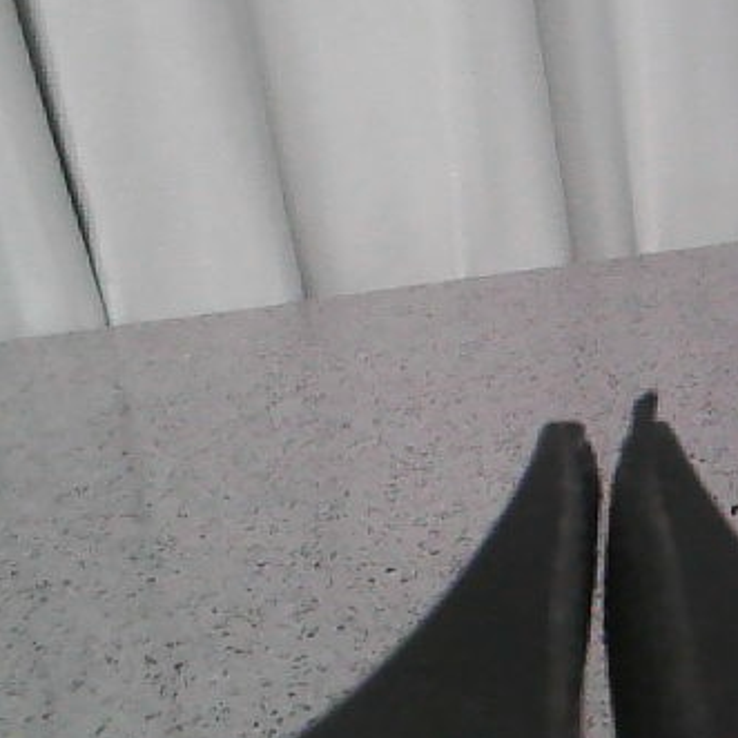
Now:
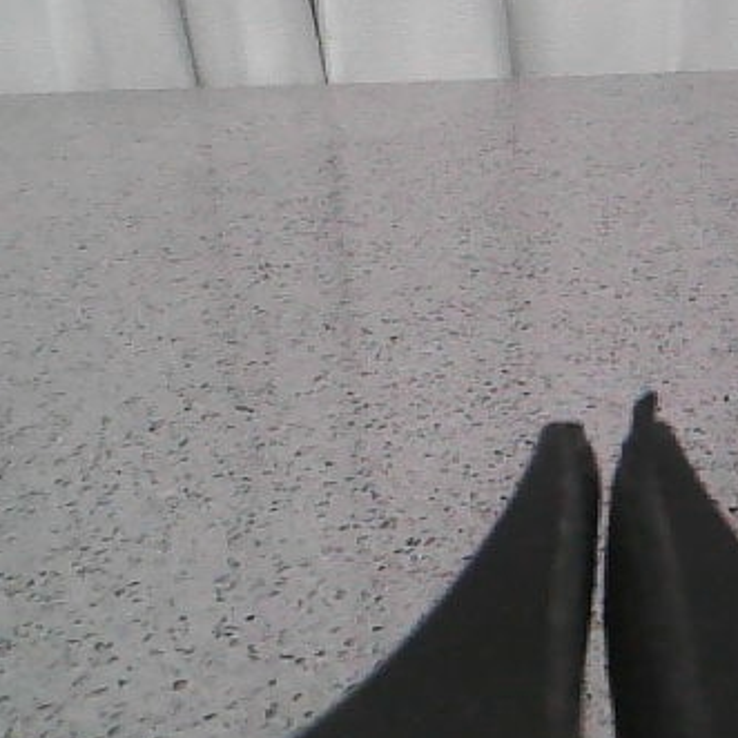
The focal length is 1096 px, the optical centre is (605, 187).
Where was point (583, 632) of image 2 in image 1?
on the gripper
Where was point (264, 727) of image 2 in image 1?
out of view
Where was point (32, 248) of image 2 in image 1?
out of view
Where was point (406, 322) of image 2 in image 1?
[190, 642]
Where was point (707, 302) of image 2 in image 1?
hidden
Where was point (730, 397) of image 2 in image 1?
hidden
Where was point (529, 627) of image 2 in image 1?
on the gripper
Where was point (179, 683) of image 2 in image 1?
out of view
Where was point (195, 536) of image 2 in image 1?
out of view
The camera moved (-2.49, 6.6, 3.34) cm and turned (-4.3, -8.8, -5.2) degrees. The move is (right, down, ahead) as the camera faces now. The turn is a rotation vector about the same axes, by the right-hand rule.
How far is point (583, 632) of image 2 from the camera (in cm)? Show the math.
Match in image 1: it moves with the camera, so can't triangulate
Depth ≈ 7.6 cm
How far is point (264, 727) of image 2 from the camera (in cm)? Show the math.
Match in image 1: out of view, so can't triangulate
Depth ≈ 20.6 cm
